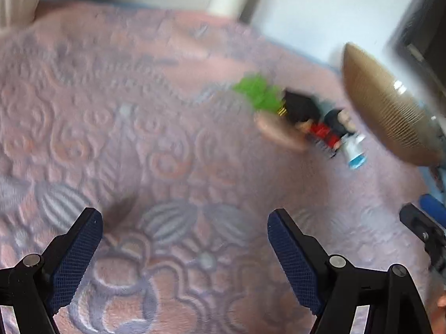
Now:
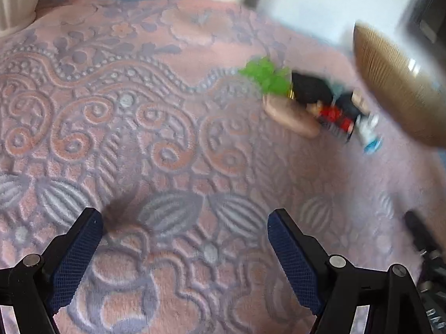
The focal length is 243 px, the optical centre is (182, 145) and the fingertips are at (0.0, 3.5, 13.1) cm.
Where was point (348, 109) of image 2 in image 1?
[336, 126]
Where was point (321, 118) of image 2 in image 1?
[310, 134]
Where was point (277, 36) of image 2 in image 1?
[269, 54]
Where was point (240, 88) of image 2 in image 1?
[233, 104]
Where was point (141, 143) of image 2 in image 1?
[140, 152]
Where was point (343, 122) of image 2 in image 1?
[330, 139]
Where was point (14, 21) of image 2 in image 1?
[14, 20]
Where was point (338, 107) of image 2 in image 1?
[326, 124]
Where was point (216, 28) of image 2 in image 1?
[212, 43]
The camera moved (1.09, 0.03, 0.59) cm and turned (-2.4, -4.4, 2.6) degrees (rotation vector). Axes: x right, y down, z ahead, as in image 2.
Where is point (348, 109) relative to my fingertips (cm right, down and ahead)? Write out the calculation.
Match in image 1: (336, 126)
Lens distortion: too large to triangulate
Estimated depth ≈ 19.0 cm
Right of the camera ≈ 15.8 cm
Down from the camera ≈ -3.5 cm
From the fingertips = (right, down, depth) - fingertips = (15.8, -3.5, 19.0) - (0.0, 3.5, 13.1) = (15.8, -7.0, 5.9) cm
Between the fingers? no
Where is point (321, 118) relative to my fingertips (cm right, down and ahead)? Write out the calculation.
Match in image 1: (310, 134)
Lens distortion: too large to triangulate
Estimated depth ≈ 17.6 cm
Right of the camera ≈ 11.4 cm
Down from the camera ≈ -2.3 cm
From the fingertips = (right, down, depth) - fingertips = (11.4, -2.3, 17.6) - (0.0, 3.5, 13.1) = (11.4, -5.8, 4.5) cm
Between the fingers? no
